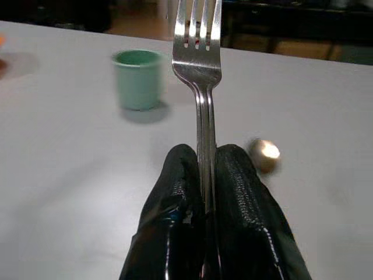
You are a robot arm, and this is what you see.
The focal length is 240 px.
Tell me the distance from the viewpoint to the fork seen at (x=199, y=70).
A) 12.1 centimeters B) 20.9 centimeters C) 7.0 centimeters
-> A)
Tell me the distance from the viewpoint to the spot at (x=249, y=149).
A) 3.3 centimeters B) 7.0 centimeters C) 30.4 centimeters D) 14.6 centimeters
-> C)
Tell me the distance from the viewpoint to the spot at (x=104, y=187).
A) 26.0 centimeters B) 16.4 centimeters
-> A)
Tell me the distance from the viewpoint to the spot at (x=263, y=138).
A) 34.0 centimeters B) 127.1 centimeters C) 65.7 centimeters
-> A)
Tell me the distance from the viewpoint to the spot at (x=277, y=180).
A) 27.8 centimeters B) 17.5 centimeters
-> A)
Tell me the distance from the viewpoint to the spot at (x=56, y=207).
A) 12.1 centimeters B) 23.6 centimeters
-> B)
